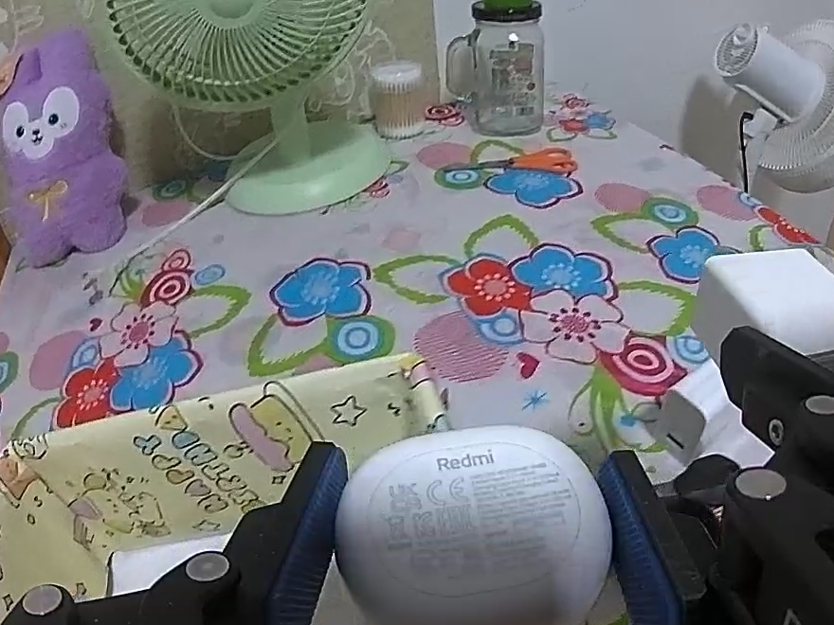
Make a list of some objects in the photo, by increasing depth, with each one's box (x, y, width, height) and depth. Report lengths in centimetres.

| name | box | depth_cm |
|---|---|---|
| orange scissors | [444, 148, 133, 27] | 55.5 |
| glass mason jar | [445, 3, 100, 133] | 56.1 |
| cotton swab container | [369, 61, 60, 79] | 58.6 |

